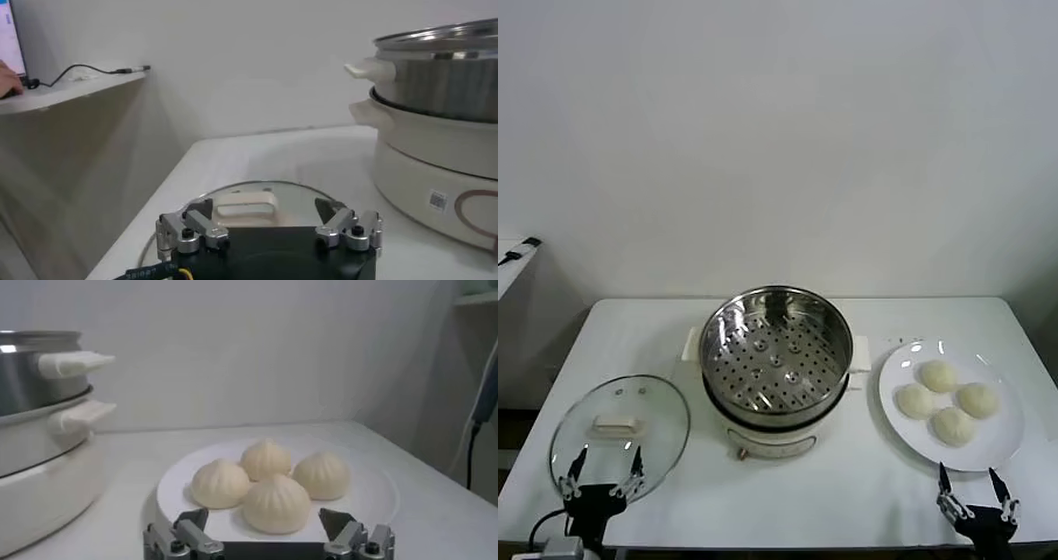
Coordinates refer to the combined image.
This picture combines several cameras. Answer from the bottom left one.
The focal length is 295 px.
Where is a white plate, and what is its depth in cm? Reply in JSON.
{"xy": [369, 498], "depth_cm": 38.4}
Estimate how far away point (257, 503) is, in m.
0.323
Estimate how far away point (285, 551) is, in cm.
15.4
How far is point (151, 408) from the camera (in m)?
0.678
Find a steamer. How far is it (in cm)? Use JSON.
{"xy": [14, 439], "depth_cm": 29.0}
